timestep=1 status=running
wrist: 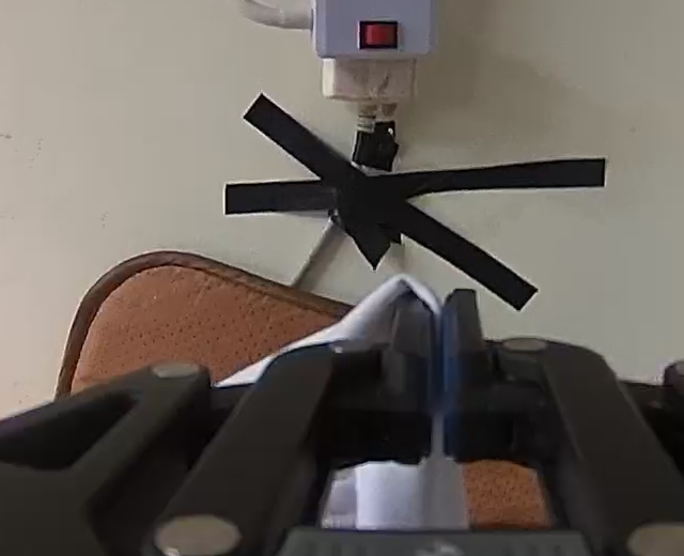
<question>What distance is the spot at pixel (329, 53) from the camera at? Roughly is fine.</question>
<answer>14 inches</answer>
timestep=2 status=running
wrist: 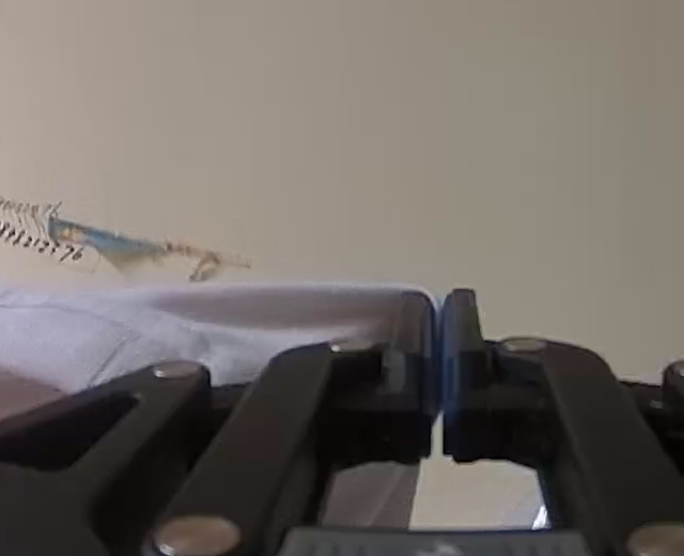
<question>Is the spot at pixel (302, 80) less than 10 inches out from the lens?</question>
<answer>nope</answer>
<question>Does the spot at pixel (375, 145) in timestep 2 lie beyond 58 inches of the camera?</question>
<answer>nope</answer>
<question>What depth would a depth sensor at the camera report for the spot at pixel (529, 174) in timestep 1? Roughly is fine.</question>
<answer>16 inches</answer>
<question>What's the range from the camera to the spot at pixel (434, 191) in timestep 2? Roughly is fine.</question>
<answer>25 inches</answer>
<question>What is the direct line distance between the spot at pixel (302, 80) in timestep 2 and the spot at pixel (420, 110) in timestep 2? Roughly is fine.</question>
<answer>4 inches</answer>
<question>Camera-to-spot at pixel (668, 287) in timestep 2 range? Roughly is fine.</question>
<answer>23 inches</answer>
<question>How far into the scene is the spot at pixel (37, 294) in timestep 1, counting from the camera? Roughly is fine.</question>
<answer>17 inches</answer>
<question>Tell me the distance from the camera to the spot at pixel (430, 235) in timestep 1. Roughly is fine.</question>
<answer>17 inches</answer>
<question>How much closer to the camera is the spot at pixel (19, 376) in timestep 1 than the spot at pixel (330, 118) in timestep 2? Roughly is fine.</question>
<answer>9 inches</answer>
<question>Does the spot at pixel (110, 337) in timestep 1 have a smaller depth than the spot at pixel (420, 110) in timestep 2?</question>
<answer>yep</answer>
